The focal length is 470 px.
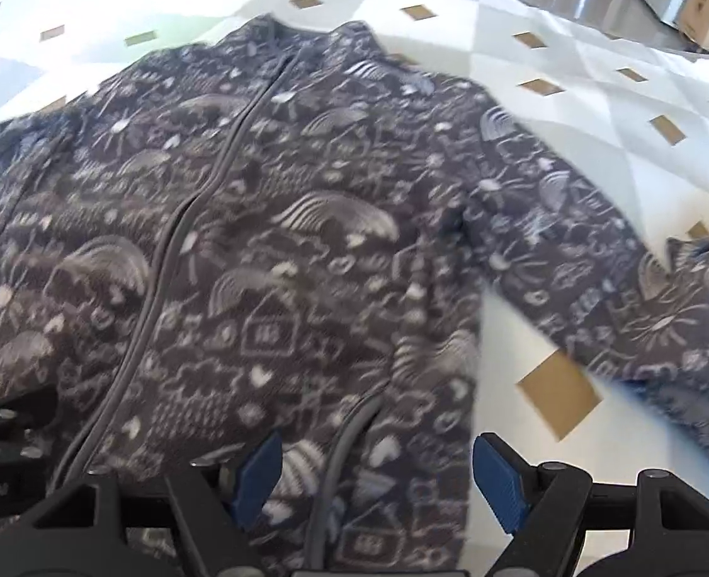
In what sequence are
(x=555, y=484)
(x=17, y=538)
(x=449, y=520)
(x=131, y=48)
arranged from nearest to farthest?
(x=17, y=538)
(x=555, y=484)
(x=449, y=520)
(x=131, y=48)

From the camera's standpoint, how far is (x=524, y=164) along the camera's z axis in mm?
356

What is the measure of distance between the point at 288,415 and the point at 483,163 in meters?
0.248

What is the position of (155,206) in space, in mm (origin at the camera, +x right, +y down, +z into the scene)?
(-137, -58, 300)

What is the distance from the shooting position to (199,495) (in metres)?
0.079

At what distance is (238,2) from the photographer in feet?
2.046

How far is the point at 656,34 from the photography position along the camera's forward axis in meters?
1.598

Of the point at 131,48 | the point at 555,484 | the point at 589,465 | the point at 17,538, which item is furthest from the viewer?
the point at 131,48

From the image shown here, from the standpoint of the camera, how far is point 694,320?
22.7 cm

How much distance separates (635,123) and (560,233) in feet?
0.919

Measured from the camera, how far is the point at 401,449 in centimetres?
21.3

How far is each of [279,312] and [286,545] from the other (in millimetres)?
119

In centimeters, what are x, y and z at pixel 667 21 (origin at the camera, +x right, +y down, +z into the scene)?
(144.6, -131.6, 159.3)

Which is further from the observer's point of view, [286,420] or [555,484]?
[286,420]

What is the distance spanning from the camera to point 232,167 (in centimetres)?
32.7

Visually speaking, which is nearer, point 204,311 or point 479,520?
point 479,520

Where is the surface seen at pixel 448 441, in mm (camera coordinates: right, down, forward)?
(47, 75, 222)

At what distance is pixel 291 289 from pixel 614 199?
28.9 cm

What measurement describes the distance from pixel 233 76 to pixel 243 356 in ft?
0.957

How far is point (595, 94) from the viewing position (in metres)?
0.486

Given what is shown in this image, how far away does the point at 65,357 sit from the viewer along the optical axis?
0.774ft

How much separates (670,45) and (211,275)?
2.246 meters

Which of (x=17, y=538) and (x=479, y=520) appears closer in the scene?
(x=17, y=538)
